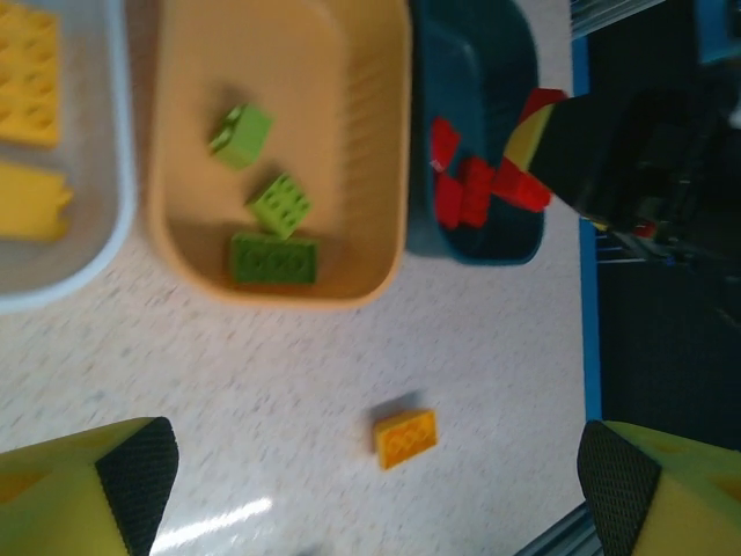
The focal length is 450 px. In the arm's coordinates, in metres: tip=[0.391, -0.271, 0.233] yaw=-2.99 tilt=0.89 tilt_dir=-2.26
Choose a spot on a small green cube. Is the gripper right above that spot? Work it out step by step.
Small green cube: at (237, 144)
Where the gripper would land: (121, 356)
Gap right in the image ≈ 0.049 m
Gap up in the image ≈ 0.125 m
Image right, in the arm's axes = (cos(yaw), sin(yaw)) = (cos(-2.99), sin(-2.99)) = (-0.989, -0.151)
Image up, in the arm's axes = (-sin(yaw), cos(yaw)) = (0.151, -0.989)
Move = gap right × image right + gap up × image up = 0.049 × (-0.989, -0.151) + 0.125 × (0.151, -0.989) = (-0.030, -0.131) m
Goal = tip + move = (0.391, -0.271) + (-0.030, -0.131) = (0.361, -0.402) m
Distance to move = √((-0.030)² + (-0.131)²) = 0.134 m
Lined up (within 0.02 m)? 0.134 ≥ 0.02, so no
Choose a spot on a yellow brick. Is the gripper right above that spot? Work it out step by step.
Yellow brick: at (35, 196)
Where the gripper would land: (121, 356)
Gap right in the image ≈ -0.047 m
Gap up in the image ≈ 0.079 m
Image right, in the arm's axes = (cos(yaw), sin(yaw)) = (cos(-2.99), sin(-2.99)) = (-0.989, -0.151)
Image up, in the arm's axes = (-sin(yaw), cos(yaw)) = (0.151, -0.989)
Move = gap right × image right + gap up × image up = -0.047 × (-0.989, -0.151) + 0.079 × (0.151, -0.989) = (0.058, -0.071) m
Goal = tip + move = (0.391, -0.271) + (0.058, -0.071) = (0.449, -0.342) m
Distance to move = √(0.058² + (-0.071)²) = 0.092 m
Lined up (within 0.02 m)? 0.092 ≥ 0.02, so no
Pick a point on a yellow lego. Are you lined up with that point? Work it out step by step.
Yellow lego: at (405, 434)
Where the gripper would land: (121, 356)
Gap right in the image ≈ 0.209 m
Gap up in the image ≈ -0.076 m
Image right, in the arm's axes = (cos(yaw), sin(yaw)) = (cos(-2.99), sin(-2.99)) = (-0.989, -0.151)
Image up, in the arm's axes = (-sin(yaw), cos(yaw)) = (0.151, -0.989)
Move = gap right × image right + gap up × image up = 0.209 × (-0.989, -0.151) + (-0.076) × (0.151, -0.989) = (-0.218, 0.044) m
Goal = tip + move = (0.391, -0.271) + (-0.218, 0.044) = (0.173, -0.227) m
Distance to move = √((-0.218)² + 0.044²) = 0.222 m
Lined up (within 0.02 m)? 0.222 ≥ 0.02, so no
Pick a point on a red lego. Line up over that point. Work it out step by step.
Red lego: at (446, 139)
Where the gripper would land: (121, 356)
Gap right in the image ≈ 0.250 m
Gap up in the image ≈ 0.179 m
Image right, in the arm's axes = (cos(yaw), sin(yaw)) = (cos(-2.99), sin(-2.99)) = (-0.989, -0.151)
Image up, in the arm's axes = (-sin(yaw), cos(yaw)) = (0.151, -0.989)
Move = gap right × image right + gap up × image up = 0.250 × (-0.989, -0.151) + 0.179 × (0.151, -0.989) = (-0.220, -0.215) m
Goal = tip + move = (0.391, -0.271) + (-0.220, -0.215) = (0.171, -0.486) m
Distance to move = √((-0.220)² + (-0.215)²) = 0.308 m
Lined up already (within 0.02 m)? 0.308 ≥ 0.02, so no
